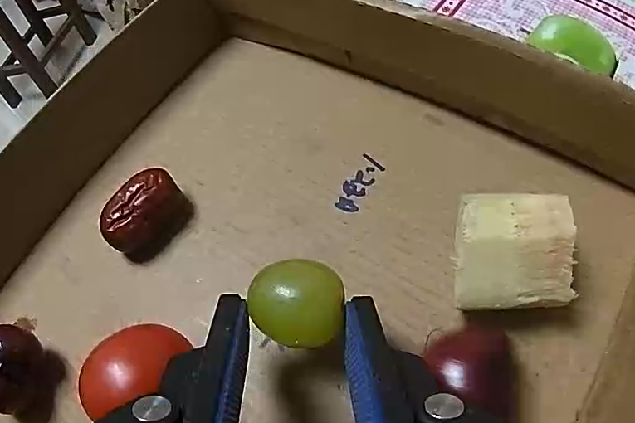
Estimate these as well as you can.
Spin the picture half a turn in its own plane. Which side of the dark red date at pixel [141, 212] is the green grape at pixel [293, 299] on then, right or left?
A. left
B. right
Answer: A
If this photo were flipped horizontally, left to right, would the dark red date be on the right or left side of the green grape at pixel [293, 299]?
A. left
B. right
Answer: B
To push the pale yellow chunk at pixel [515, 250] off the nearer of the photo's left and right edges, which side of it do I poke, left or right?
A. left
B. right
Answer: A
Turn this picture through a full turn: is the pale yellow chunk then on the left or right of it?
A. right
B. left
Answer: A
